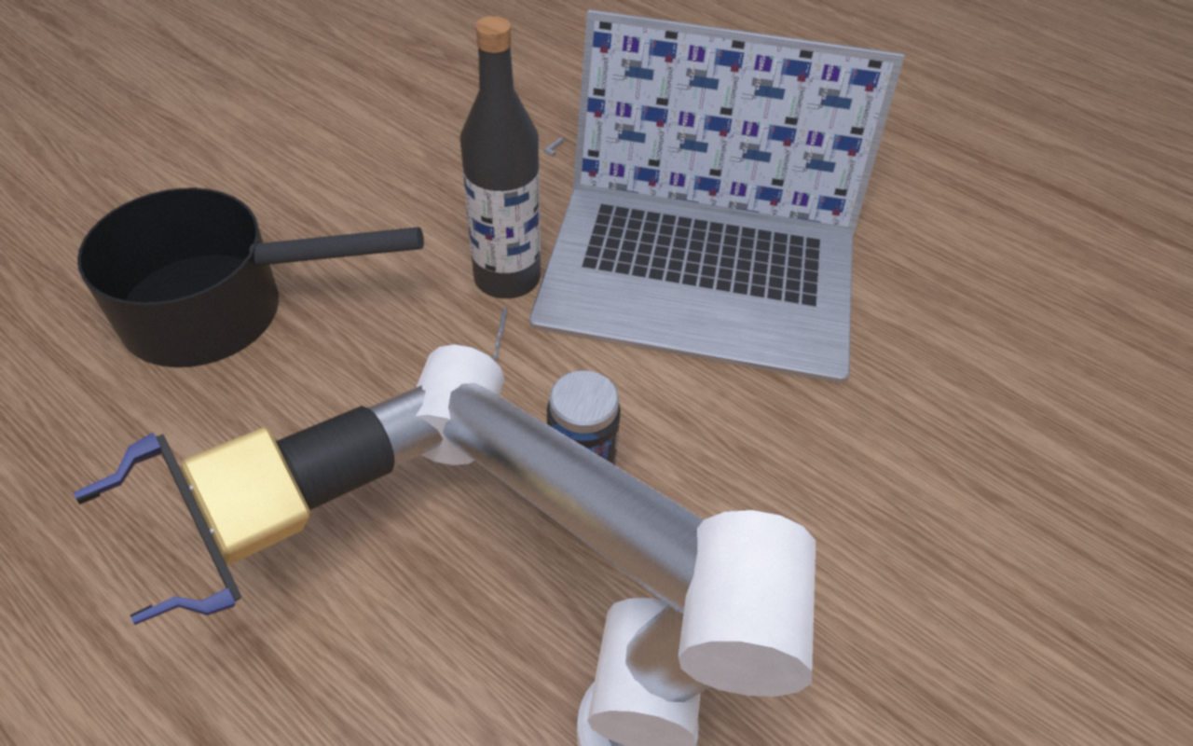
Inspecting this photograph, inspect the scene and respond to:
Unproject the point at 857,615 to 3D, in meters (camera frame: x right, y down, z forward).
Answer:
(0.223, 0.207, 0.754)

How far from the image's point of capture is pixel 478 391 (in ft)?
2.307

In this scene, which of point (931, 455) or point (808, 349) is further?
point (808, 349)

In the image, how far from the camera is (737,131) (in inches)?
39.47

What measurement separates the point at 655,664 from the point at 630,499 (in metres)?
0.098

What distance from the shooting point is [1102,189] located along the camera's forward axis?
1.137 m

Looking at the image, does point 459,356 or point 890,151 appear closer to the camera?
point 459,356

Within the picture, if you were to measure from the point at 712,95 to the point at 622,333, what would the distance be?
0.956ft

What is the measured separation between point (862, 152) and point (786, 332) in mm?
230

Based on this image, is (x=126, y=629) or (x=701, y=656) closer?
(x=701, y=656)

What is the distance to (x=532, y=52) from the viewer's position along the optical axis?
129.0cm

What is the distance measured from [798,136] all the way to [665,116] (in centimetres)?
15.1

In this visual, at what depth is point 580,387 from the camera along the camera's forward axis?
739mm

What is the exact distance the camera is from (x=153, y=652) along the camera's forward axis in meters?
0.711

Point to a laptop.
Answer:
(717, 194)

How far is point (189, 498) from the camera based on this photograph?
63.2cm

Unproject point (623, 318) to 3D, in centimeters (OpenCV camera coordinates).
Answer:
(2.8, -5.8, 94.6)

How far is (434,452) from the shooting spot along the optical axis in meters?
0.737
